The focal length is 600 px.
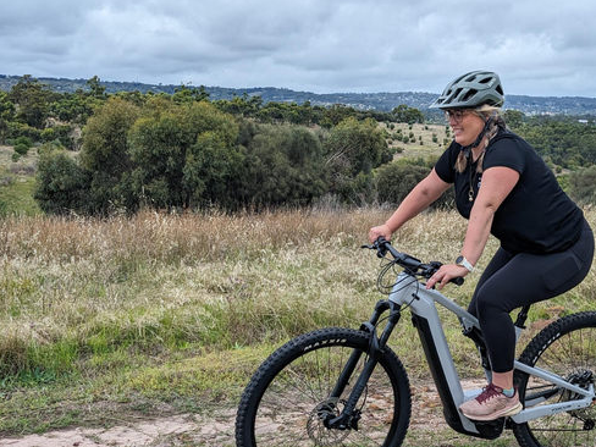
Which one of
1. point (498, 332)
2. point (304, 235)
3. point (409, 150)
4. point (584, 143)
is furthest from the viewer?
point (409, 150)

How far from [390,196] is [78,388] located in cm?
4391

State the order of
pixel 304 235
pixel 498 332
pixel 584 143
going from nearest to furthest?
pixel 498 332 < pixel 304 235 < pixel 584 143

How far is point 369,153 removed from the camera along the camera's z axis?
184 ft

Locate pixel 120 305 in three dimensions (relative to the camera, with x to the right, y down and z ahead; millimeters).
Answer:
(-2040, 946, 6906)

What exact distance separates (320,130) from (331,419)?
61.4 metres

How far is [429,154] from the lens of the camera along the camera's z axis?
71.4 meters

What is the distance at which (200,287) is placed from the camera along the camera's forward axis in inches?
303

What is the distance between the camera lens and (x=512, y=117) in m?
29.3

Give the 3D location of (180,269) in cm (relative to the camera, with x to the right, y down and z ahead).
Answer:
(-170, 66, 871)

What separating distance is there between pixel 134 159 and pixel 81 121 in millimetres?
41107

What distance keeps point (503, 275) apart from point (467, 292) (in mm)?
4879

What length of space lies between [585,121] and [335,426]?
6784 cm

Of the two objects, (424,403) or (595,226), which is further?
(595,226)

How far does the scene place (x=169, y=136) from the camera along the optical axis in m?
39.2

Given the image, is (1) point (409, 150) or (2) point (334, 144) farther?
(1) point (409, 150)

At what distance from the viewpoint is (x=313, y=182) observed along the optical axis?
47.5 m

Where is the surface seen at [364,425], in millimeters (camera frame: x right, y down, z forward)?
(450, 1369, 4087)

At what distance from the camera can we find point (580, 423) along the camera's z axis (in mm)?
4082

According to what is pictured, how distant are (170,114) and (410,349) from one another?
3611 cm

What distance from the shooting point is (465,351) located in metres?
5.97

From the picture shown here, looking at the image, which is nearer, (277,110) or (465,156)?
(465,156)

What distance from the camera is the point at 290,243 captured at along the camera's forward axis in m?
10.1
